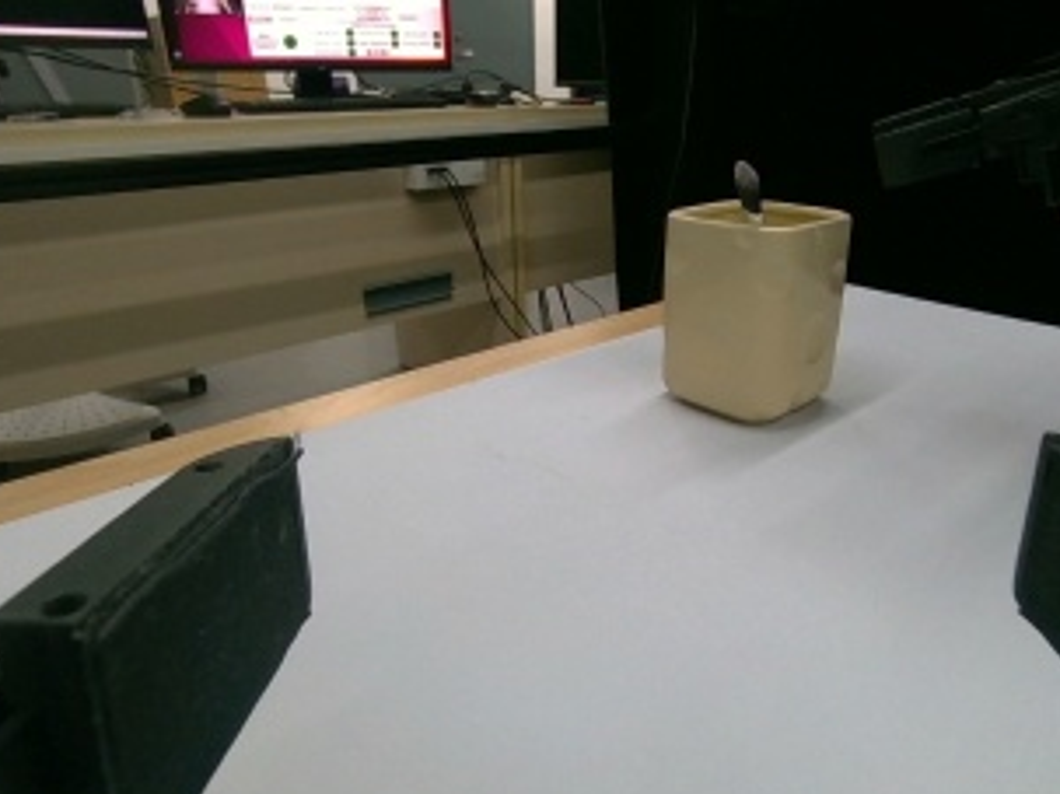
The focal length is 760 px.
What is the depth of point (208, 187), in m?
1.296
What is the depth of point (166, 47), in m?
1.531
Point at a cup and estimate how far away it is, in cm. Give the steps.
Location: (753, 271)
Endpoints: (738, 417), (760, 219)
Span in pixels = √((760 − 738)² + (417 − 219)²) = 199 px
Actual span ≈ 10.7 cm
Depth = focal length × actual span ÷ span in pixels = 760 × 10.7 ÷ 199 = 40.9 cm
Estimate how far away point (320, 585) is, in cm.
29.5
